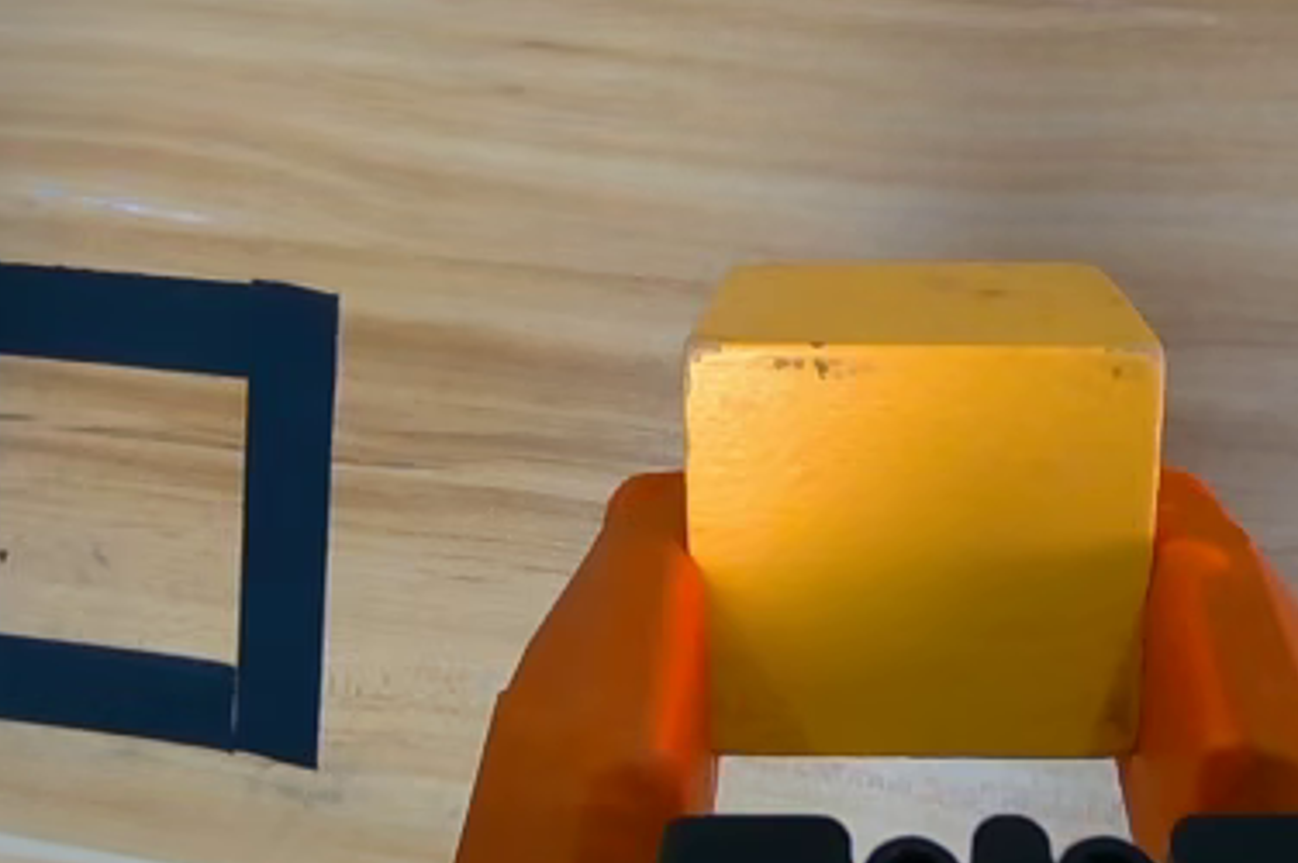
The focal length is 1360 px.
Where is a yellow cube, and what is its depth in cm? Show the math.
Pixel: (919, 436)
Opposite edges: (688, 509), (1154, 509)
Size in pixels = 1154 - 688 = 466 px
True size ≈ 4.3 cm
Distance from the camera = focal length * true size / size in pixels = 1360 * 4.3 / 466 = 12.5 cm
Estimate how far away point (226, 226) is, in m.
0.28
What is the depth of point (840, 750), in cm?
13.1
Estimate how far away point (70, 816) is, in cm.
30.1
